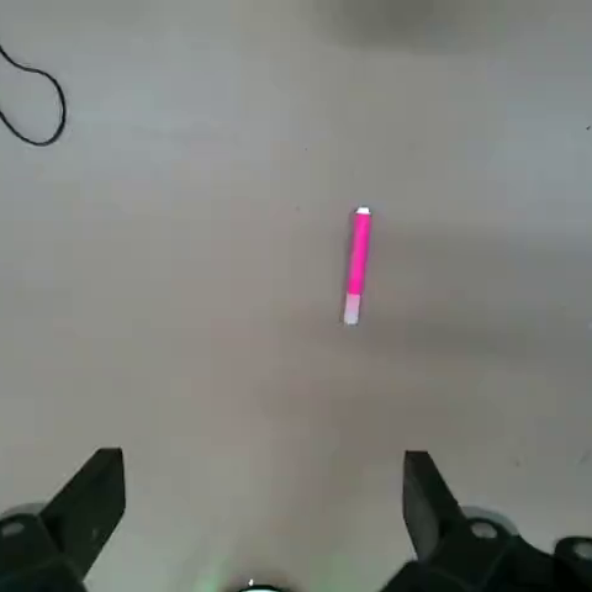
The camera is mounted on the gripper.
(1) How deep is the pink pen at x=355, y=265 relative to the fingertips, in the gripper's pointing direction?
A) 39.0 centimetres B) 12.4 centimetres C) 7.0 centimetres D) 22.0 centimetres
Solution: A
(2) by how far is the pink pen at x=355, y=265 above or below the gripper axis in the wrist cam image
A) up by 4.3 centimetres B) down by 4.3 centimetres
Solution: A
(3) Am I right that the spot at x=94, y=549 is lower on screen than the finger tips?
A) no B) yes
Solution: B
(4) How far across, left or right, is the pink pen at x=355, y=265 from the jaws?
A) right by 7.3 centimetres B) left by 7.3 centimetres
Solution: A
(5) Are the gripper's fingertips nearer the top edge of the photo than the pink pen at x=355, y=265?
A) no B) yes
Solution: A
